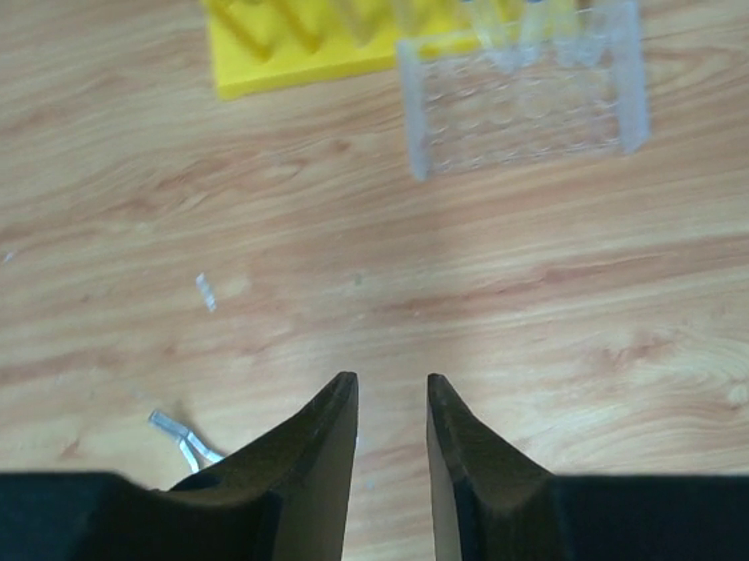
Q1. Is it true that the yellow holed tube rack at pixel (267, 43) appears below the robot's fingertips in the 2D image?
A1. no

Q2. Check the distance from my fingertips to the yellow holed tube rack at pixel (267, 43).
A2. 27.6 cm

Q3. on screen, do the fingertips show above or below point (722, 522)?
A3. above

